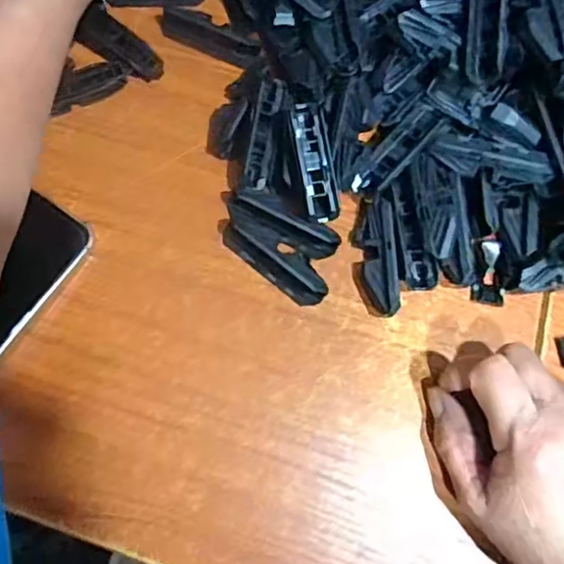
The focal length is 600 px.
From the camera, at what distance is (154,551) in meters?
0.331

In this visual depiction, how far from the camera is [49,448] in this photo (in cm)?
33.4

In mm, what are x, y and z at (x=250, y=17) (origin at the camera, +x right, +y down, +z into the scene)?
(-22, -186, 409)

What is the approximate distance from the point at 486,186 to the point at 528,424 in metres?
0.150

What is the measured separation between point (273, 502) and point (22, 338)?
17.2 centimetres

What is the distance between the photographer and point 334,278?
1.265 feet

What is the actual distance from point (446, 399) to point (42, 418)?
228mm

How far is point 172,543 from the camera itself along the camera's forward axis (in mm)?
334

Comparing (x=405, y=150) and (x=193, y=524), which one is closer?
(x=193, y=524)

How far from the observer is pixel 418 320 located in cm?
38.3

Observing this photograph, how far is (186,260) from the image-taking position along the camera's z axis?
0.375 meters

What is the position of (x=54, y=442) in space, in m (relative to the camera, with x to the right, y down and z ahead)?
(-0.128, 0.090, 0.336)

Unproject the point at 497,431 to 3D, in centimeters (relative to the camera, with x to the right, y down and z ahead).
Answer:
(10.7, 7.4, 32.4)

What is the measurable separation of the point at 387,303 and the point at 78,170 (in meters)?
0.212

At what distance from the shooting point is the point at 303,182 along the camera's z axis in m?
0.370

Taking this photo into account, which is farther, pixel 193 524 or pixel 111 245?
pixel 111 245

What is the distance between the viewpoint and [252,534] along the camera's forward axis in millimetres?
341

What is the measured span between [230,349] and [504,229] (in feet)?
0.616

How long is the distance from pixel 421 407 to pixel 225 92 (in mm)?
240

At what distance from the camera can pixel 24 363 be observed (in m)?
0.342

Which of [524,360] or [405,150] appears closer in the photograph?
[524,360]
